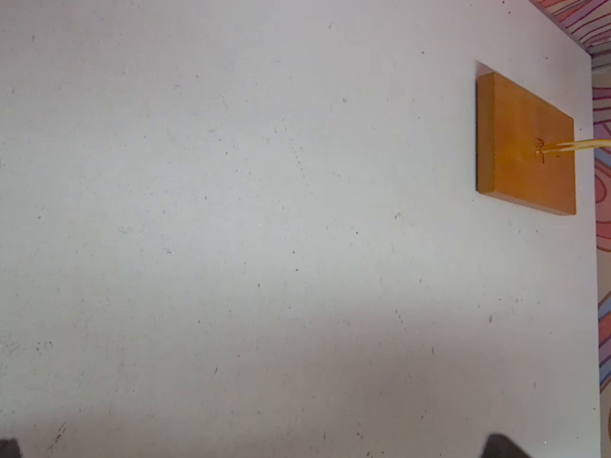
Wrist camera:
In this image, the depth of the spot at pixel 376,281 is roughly 15.8 inches.
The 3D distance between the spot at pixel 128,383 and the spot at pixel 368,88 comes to 11.4 inches.
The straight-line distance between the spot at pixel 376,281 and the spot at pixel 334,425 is 4.4 inches.
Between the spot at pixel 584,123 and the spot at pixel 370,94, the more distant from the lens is the spot at pixel 584,123.
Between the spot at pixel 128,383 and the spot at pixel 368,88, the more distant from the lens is the spot at pixel 368,88.
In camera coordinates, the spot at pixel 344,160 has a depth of 14.9 inches.
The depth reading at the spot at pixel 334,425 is 14.2 inches.
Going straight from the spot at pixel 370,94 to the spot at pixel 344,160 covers 2.6 inches.
